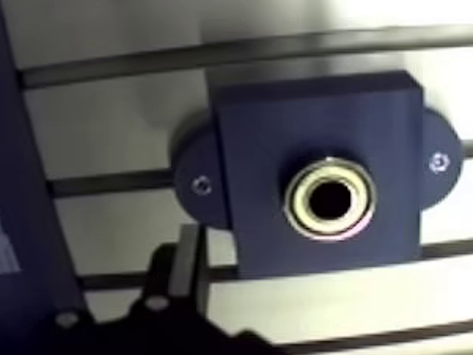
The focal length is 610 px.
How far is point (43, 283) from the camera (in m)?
0.263
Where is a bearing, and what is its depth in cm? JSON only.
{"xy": [329, 203], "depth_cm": 22.5}
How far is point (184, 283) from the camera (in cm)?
13.4
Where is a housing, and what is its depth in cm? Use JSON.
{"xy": [263, 165], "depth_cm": 22.0}
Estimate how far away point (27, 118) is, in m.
0.238
